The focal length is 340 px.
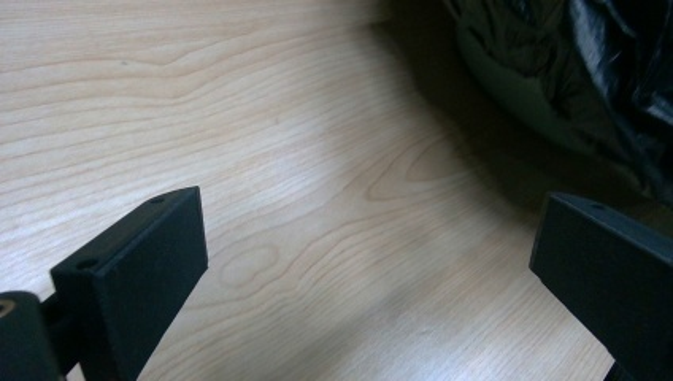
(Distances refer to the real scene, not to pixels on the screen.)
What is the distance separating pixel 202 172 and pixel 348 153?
74 millimetres

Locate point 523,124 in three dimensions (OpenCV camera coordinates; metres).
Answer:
(0.133, -0.046, 0.241)

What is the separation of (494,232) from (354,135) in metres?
0.091

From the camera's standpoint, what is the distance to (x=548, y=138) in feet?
0.769

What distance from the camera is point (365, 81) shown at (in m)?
0.220

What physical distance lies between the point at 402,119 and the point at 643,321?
162 millimetres

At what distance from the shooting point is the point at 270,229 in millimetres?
147

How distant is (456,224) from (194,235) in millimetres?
134

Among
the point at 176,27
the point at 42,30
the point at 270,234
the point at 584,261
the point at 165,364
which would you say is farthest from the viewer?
the point at 176,27

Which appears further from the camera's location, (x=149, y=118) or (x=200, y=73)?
(x=200, y=73)

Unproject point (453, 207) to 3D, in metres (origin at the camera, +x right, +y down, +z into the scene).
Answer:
(0.063, 0.009, 0.183)

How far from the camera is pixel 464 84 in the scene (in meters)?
0.250

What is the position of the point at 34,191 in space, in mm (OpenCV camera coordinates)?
(-113, 0, 128)

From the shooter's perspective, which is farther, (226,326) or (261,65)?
(261,65)

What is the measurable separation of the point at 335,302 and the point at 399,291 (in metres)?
0.029

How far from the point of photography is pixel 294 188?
0.530 feet

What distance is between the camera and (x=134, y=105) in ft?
0.530

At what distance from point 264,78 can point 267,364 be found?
14.7cm

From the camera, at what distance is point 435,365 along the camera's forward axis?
5.31 inches

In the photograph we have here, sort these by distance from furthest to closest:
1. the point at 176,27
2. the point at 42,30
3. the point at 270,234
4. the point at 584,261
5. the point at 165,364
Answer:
1. the point at 176,27
2. the point at 42,30
3. the point at 270,234
4. the point at 165,364
5. the point at 584,261

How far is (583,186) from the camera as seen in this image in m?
0.224

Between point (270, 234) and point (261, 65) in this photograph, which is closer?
point (270, 234)

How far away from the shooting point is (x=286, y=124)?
0.181m
